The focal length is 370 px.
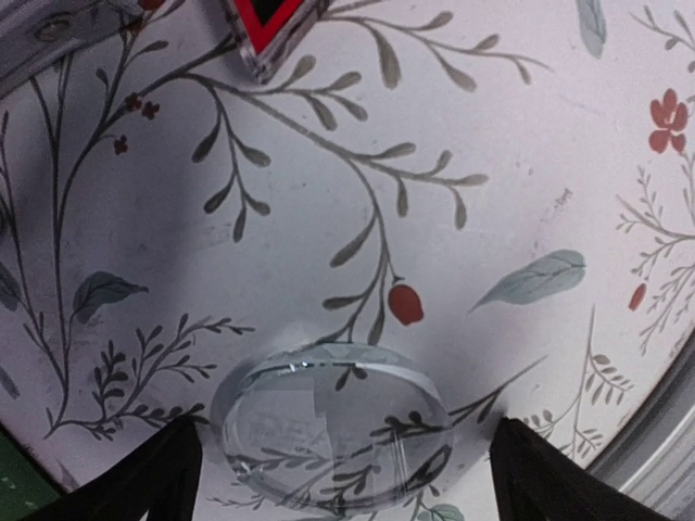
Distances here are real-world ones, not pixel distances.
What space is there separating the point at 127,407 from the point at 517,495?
113mm

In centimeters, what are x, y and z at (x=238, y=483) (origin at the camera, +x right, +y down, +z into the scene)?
(-3.4, 7.4, 10.2)

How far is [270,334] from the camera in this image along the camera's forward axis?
0.272 ft

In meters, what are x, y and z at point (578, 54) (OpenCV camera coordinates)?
(0.052, -0.045, 0.063)

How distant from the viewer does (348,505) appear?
0.105 m

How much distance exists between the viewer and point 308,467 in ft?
0.323

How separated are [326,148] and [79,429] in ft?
0.402

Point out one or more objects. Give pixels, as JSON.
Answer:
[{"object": "clear round disc", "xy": [333, 418]}]

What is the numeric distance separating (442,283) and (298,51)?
0.187 feet

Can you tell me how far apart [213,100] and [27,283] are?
0.076 meters

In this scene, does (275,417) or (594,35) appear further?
(275,417)

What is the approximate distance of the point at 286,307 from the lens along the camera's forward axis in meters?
0.081

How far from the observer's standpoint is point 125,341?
0.274 ft

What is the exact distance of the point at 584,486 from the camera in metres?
0.054

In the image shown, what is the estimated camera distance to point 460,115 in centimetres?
6.8

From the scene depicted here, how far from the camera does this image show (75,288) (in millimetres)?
79

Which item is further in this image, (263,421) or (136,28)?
(263,421)
